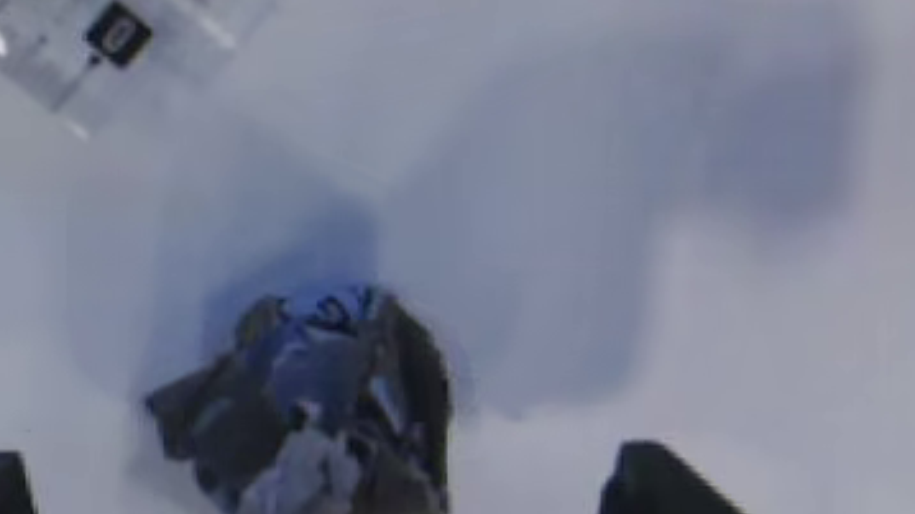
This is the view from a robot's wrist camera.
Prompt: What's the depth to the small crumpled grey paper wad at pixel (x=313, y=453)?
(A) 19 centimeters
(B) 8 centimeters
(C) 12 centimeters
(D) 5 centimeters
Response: (C)

